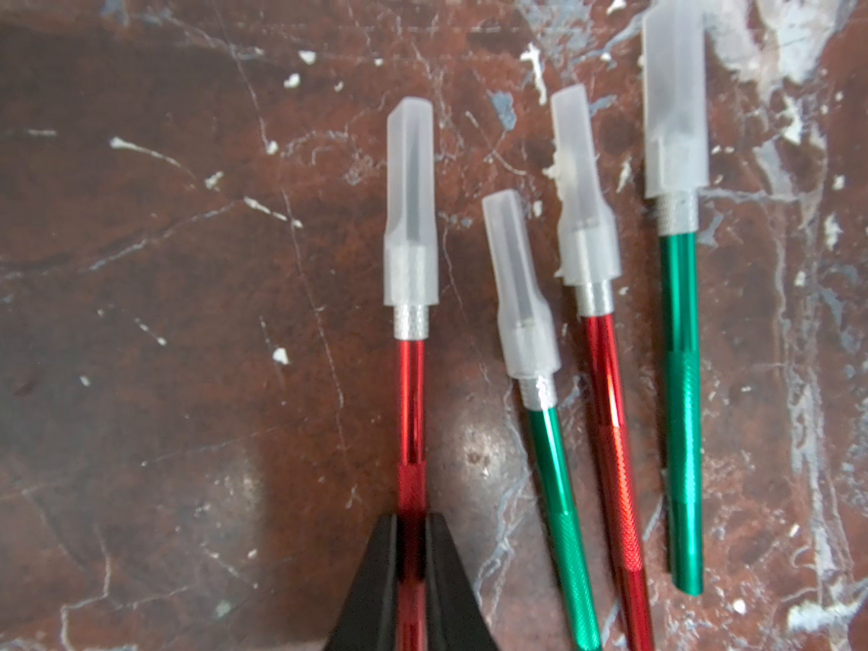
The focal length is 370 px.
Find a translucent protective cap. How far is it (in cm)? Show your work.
Location: (526, 320)
Endpoints: (503, 191), (534, 377)
Size in the image = sqrt((534 - 503)^2 + (377 - 191)^2) = 189 px
Real size ≈ 4.0 cm
Distance from the camera = focal length * real size / size in the image = 370 * 4.0 / 189 = 7.8 cm
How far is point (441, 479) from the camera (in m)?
0.097
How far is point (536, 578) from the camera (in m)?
0.104
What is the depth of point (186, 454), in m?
0.089
